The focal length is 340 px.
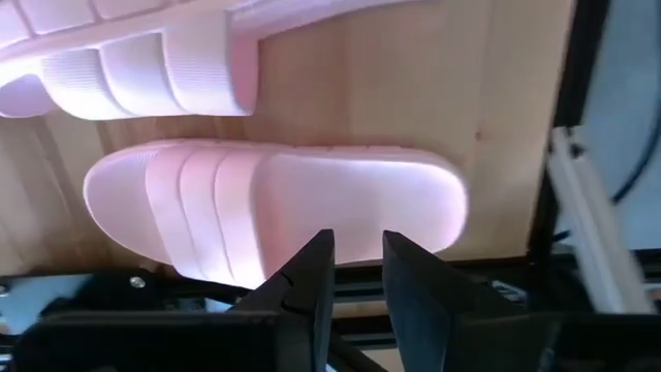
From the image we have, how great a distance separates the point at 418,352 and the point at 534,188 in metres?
0.237

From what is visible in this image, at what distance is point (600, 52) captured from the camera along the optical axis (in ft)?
0.709

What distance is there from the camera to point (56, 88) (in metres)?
0.173

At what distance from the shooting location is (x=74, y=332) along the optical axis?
0.111 ft

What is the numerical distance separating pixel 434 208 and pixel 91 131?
0.246m

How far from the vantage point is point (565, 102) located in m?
0.226

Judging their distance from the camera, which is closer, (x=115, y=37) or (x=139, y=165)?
(x=115, y=37)

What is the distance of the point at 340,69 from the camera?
0.720 ft

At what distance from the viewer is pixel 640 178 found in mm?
256

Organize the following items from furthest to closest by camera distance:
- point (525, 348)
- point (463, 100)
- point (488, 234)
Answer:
point (488, 234) > point (463, 100) > point (525, 348)

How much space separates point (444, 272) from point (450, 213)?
16.6 cm

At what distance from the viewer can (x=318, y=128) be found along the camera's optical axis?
0.773 ft

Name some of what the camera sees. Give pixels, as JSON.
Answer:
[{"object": "light pink slide", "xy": [279, 211]}]

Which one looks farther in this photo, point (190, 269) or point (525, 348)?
point (190, 269)

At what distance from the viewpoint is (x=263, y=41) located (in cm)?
21.1

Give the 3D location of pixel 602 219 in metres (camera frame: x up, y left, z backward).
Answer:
(-0.020, -0.173, -0.212)

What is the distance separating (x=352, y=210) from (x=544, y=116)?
15.2cm

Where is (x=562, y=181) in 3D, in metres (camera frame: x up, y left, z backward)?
(0.005, -0.163, -0.236)
